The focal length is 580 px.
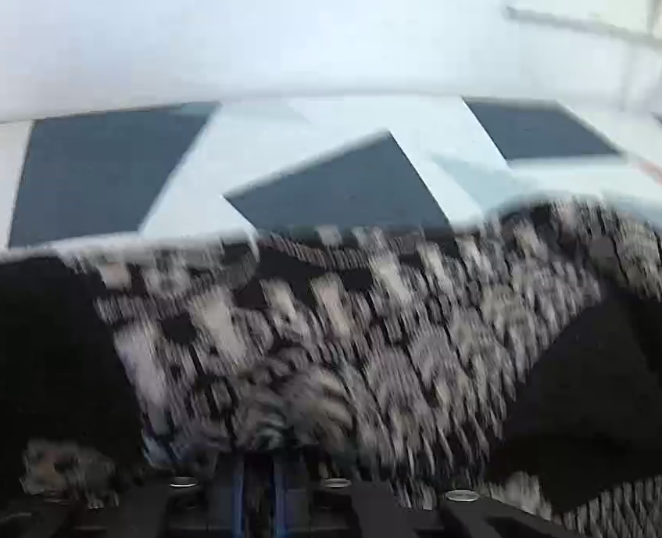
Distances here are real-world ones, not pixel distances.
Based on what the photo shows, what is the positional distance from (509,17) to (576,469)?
0.971ft

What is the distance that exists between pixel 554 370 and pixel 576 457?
3.0 centimetres

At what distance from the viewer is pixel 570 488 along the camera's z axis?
169mm

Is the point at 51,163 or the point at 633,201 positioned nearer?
the point at 51,163

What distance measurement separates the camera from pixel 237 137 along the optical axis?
30.5 centimetres

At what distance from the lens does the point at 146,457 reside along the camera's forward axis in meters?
0.135

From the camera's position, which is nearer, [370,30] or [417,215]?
[417,215]

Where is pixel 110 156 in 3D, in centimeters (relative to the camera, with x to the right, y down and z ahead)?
(-11.2, -6.0, 28.3)

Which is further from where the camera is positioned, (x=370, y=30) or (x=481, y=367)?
(x=370, y=30)

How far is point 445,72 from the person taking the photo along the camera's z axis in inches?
14.53

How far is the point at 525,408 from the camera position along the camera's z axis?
0.173 metres

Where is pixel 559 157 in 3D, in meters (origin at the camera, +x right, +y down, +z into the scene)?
(0.142, -0.070, 0.337)

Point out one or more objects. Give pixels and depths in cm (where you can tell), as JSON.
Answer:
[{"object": "triangle-patterned table", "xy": [101, 175], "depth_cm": 26.9}, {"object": "black-and-white patterned garment", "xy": [413, 347]}]

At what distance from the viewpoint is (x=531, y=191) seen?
0.303m

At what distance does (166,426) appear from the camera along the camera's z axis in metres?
0.137

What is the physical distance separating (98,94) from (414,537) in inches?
12.48

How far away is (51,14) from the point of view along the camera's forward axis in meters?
0.278

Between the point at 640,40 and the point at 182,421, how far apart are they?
1.408 feet
